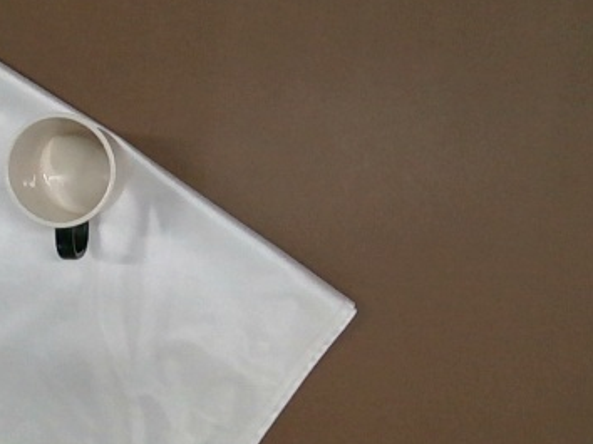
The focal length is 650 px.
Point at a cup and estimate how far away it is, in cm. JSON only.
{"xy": [62, 161], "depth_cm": 62.0}
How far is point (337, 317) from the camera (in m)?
0.627
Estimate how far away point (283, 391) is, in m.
0.635
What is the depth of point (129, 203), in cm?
62.3
